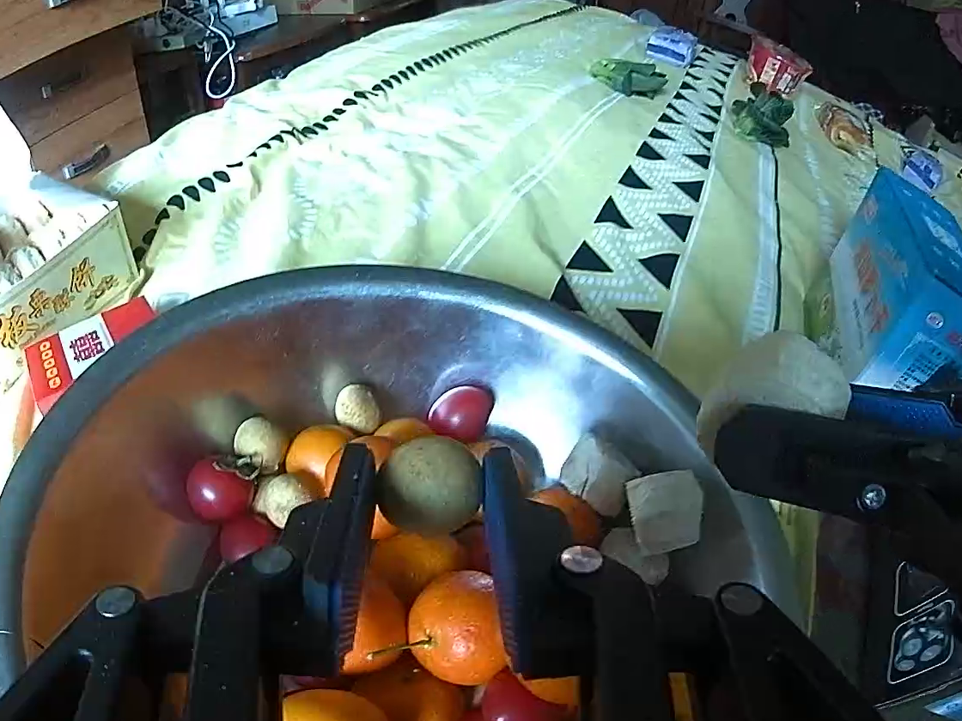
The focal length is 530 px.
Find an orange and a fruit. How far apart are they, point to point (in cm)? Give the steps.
Orange: pixel (452, 626), depth ≈ 14.9 cm
Fruit: pixel (428, 482), depth ≈ 11.0 cm
Difference across the image ≈ 6.2 cm
Depth difference = 14.9 - 11.0 = 3.9 cm
Straight-line distance = √(difference across the image² + depth difference²) = √(6.2² + 3.9²) = 7.3 cm
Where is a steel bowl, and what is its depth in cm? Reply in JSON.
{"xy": [94, 513], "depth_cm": 15.7}
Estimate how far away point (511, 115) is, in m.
0.552
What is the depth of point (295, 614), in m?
0.070
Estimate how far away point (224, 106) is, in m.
0.511
